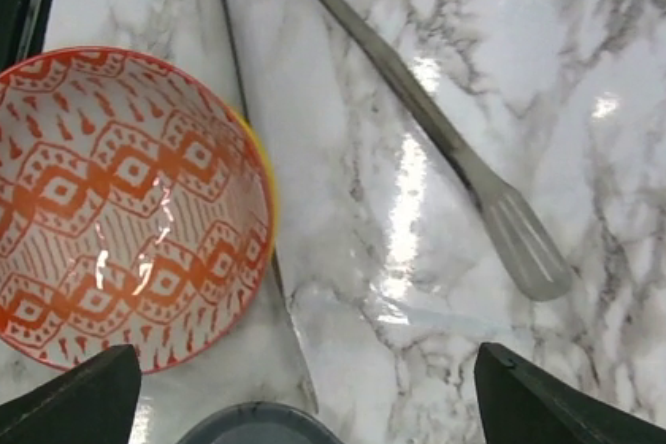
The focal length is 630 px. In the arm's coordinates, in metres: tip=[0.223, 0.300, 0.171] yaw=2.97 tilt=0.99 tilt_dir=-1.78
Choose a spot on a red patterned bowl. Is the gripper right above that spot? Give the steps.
Red patterned bowl: pixel (105, 195)
Where the gripper would land: (301, 356)
Offset right in the image ≈ -0.082 m
Offset up in the image ≈ 0.069 m
Image right, in the arm's axes = (cos(yaw), sin(yaw)) = (cos(2.97), sin(2.97)) = (-0.985, 0.171)
Image up, in the arm's axes = (-sin(yaw), cos(yaw)) = (-0.171, -0.985)
Move = offset right * image right + offset up * image up = -0.082 * (-0.985, 0.171) + 0.069 * (-0.171, -0.985) = (0.069, -0.082) m
Goal = tip + move = (0.223, 0.300) + (0.069, -0.082) = (0.292, 0.218) m
Distance to move = sqrt(0.069^2 + (-0.082)^2) = 0.107 m
Lined up (within 0.02 m)? 0.107 >= 0.02, so no
